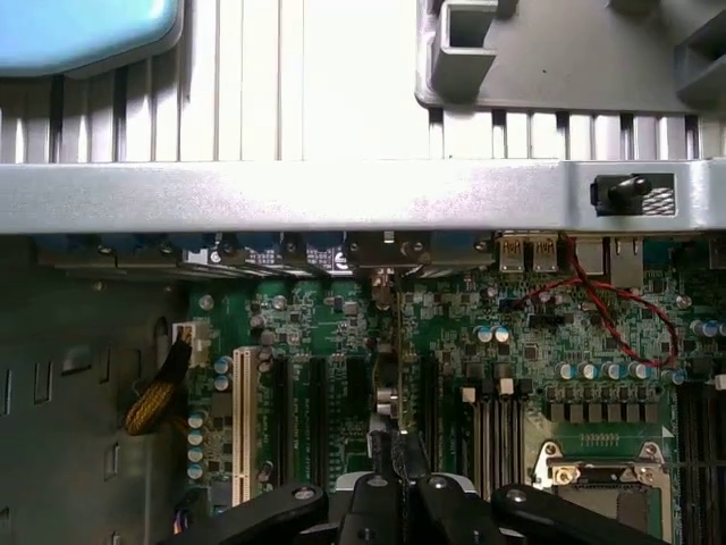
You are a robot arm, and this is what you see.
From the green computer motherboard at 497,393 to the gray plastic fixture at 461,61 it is 181 millimeters.
